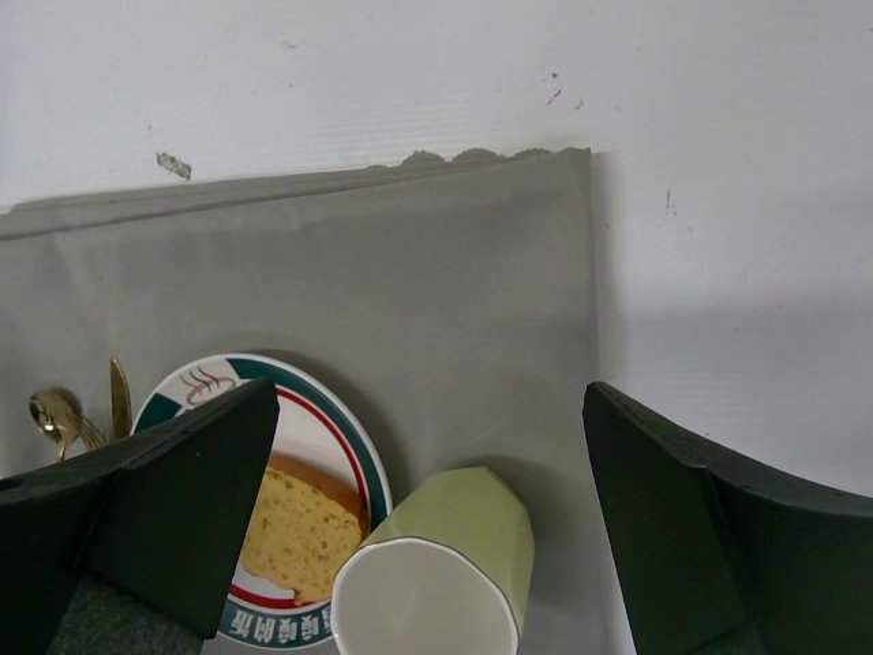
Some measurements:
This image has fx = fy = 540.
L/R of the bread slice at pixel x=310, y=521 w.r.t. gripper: Left.
